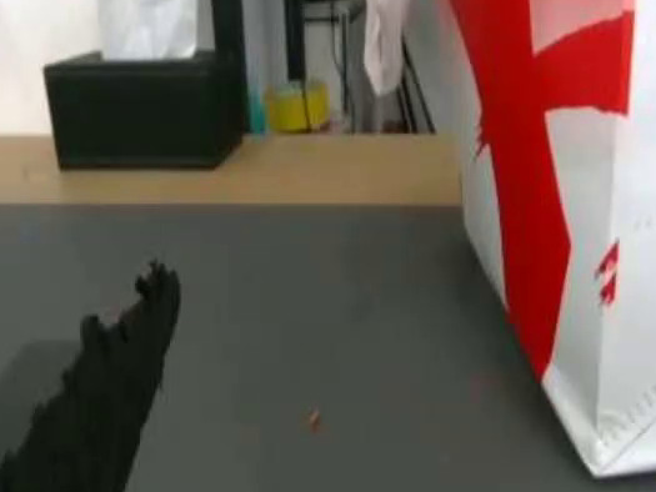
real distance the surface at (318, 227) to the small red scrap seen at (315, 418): 26cm
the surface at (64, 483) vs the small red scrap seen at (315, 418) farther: The small red scrap seen at (315, 418)
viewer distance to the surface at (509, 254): 32cm
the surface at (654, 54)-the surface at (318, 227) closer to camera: The surface at (654, 54)
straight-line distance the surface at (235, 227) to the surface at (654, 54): 42cm
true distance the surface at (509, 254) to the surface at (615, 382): 8cm
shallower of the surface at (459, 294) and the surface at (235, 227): The surface at (459, 294)
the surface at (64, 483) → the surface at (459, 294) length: 40cm
